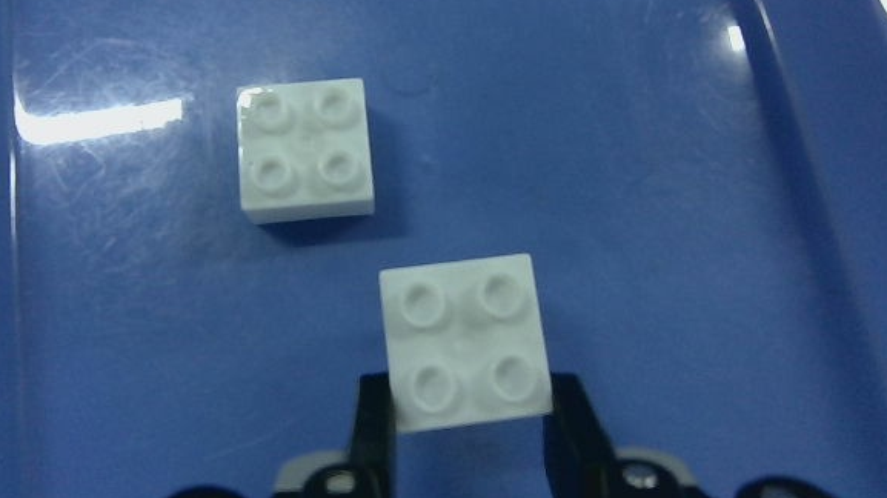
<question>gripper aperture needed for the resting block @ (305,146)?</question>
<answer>3 centimetres</answer>
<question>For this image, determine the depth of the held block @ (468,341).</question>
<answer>14 centimetres</answer>
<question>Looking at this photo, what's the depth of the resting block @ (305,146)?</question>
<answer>17 centimetres</answer>
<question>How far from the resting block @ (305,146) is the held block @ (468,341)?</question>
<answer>6 centimetres</answer>
